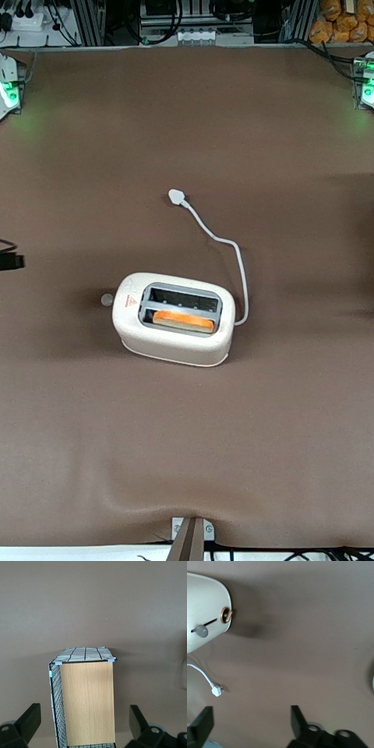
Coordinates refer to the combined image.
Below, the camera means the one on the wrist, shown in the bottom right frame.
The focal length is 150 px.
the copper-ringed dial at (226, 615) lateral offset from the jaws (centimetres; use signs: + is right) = -8
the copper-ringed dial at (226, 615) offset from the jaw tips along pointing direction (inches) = 8
